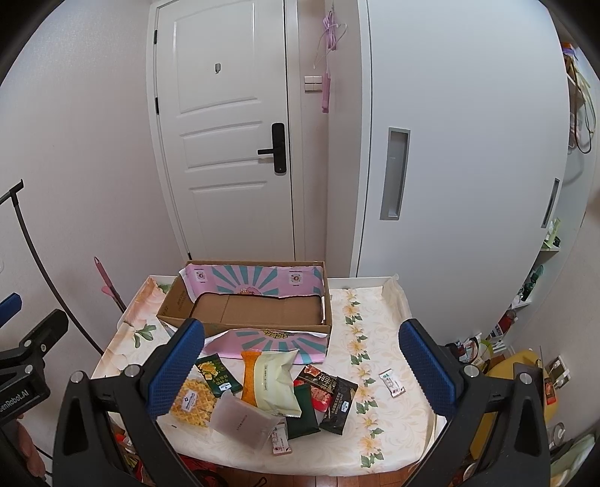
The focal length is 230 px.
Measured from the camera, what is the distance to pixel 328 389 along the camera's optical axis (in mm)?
333

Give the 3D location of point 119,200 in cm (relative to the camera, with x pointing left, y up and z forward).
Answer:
(88.2, 26.9, 84.2)

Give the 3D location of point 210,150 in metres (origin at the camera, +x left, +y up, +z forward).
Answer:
(0.491, 0.577, 1.100)

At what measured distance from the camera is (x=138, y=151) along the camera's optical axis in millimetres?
924

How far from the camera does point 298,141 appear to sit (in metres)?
1.078

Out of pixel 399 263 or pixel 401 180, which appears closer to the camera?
pixel 401 180

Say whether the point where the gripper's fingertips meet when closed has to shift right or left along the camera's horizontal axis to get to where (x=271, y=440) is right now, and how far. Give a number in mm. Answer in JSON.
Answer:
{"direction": "left", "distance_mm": 45}

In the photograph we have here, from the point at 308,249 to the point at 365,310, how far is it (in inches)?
39.03

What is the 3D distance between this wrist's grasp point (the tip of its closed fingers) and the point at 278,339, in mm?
251

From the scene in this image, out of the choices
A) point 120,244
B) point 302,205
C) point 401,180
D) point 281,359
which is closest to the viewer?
point 281,359

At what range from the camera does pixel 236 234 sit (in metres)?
1.406

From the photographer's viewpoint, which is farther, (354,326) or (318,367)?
(354,326)

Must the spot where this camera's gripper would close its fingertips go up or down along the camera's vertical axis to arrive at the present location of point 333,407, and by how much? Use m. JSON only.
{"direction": "down", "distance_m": 0.200}

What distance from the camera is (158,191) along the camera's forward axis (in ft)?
3.818

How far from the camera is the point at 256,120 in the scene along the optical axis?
1.012m

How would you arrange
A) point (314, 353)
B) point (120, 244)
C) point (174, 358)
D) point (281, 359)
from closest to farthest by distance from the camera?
point (174, 358) < point (281, 359) < point (314, 353) < point (120, 244)

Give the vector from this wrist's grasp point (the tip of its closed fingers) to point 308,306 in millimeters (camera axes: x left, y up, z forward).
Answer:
(-17, -76, 369)

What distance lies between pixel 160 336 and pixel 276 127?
1038mm

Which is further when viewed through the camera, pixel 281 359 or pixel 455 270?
pixel 455 270

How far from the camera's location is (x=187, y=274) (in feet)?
1.564

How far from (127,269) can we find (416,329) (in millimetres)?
1257

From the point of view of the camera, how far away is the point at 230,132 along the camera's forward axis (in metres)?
1.049

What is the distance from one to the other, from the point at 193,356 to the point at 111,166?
1.161 m

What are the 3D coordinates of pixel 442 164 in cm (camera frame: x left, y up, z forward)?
(-30.0, 19.3, 39.2)

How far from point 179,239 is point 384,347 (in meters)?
1.433

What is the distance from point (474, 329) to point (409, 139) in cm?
86.8
